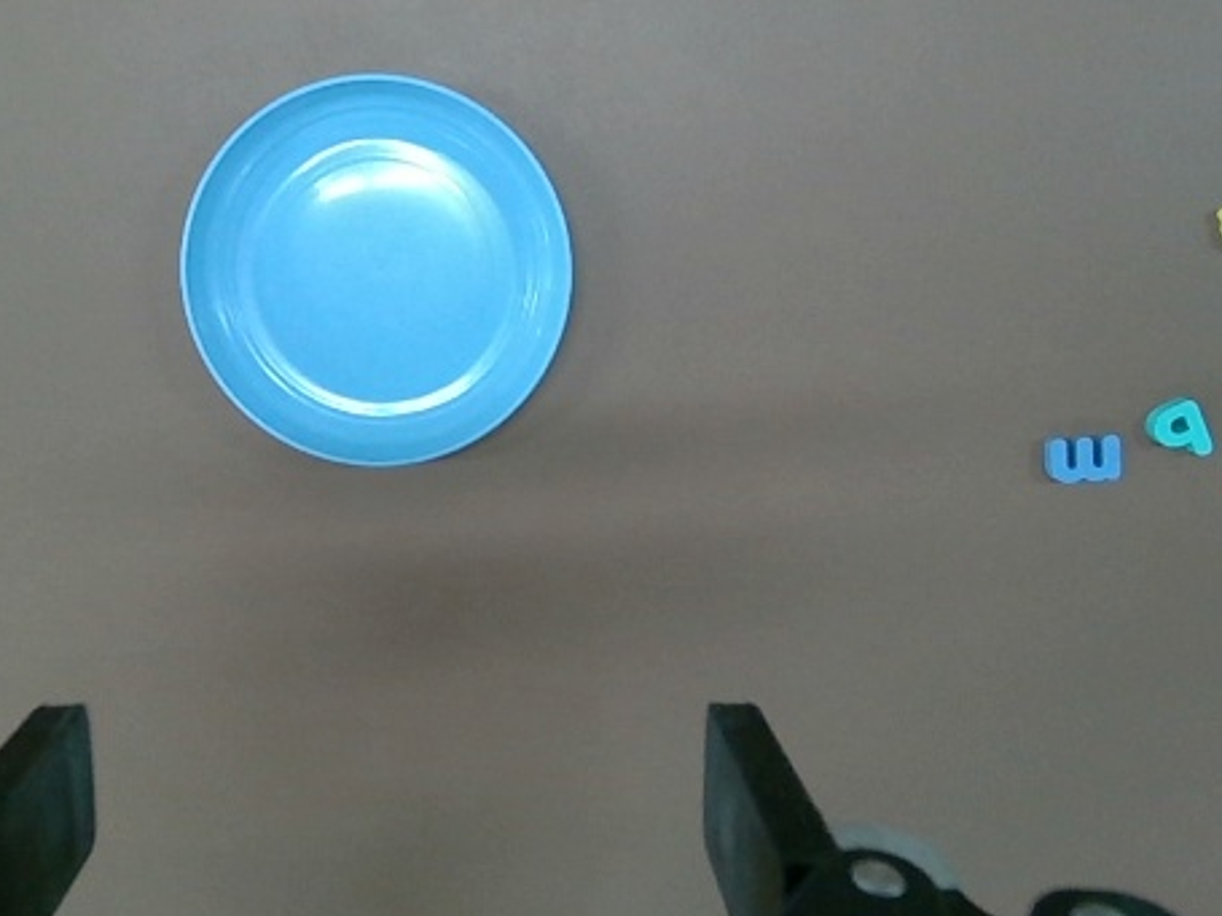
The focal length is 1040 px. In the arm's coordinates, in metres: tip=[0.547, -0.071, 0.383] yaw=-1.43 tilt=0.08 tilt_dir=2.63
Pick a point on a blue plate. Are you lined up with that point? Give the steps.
Blue plate: pixel (380, 253)
Going straight down, the gripper lands at: (482, 344)
Gap right in the image ≈ -0.053 m
Gap up in the image ≈ 0.047 m
Image right, in the arm's axes = (cos(yaw), sin(yaw)) = (cos(-1.43), sin(-1.43)) = (0.140, -0.990)
Image up, in the arm's axes = (-sin(yaw), cos(yaw)) = (0.990, 0.140)
Move = gap right × image right + gap up × image up = -0.053 × (0.140, -0.990) + 0.047 × (0.990, 0.140) = (0.039, 0.059) m
Target = tip + move = (0.547, -0.071) + (0.039, 0.059) = (0.586, -0.012) m
Length of the move = √(0.039² + 0.059²) = 0.071 m
Lined up (within 0.02 m)? 0.071 ≥ 0.02, so no
